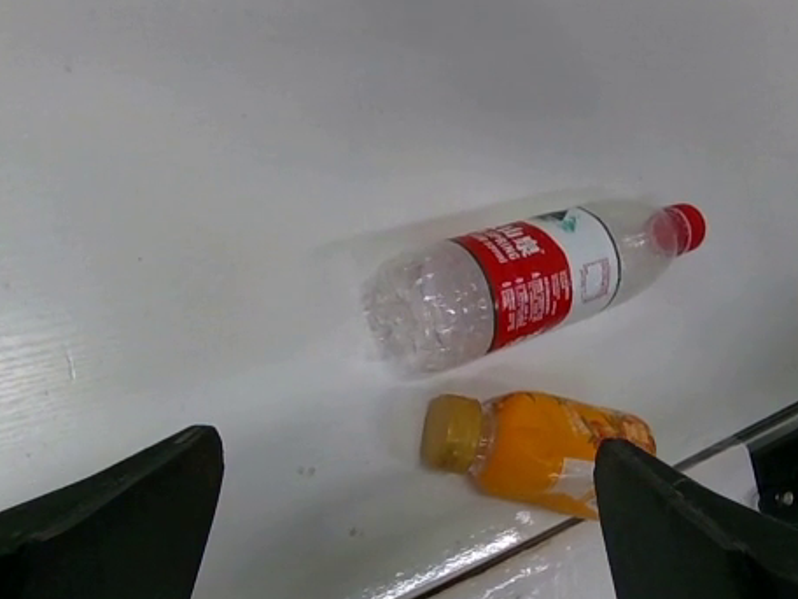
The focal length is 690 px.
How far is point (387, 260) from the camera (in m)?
0.370
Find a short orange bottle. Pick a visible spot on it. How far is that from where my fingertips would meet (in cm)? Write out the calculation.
Where the fingertips would meet: at (404, 446), depth ≈ 14.9 cm
Short orange bottle: at (536, 451), depth ≈ 34.3 cm
Ahead = object depth - fingertip depth = 34.3 - 14.9 = 19.4 cm
Right of the fingertips ≈ 5.8 cm
Down from the fingertips ≈ 2.4 cm
Straight-line distance = sqrt(ahead^2 + right^2 + down^2) = sqrt(19.4^2 + 5.8^2 + 2.4^2) = 20.4 cm
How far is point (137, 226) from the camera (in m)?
0.310
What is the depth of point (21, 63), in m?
0.292
